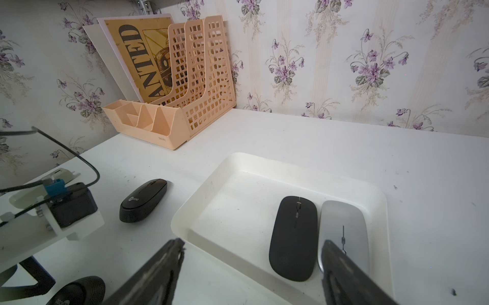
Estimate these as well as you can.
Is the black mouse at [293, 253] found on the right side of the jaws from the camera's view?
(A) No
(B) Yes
(B)
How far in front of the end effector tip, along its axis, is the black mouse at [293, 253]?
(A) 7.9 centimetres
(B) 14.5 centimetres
(A)
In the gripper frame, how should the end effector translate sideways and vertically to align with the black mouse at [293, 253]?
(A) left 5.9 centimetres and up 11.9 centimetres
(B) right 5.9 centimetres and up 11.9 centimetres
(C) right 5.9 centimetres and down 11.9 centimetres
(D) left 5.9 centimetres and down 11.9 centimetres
(C)
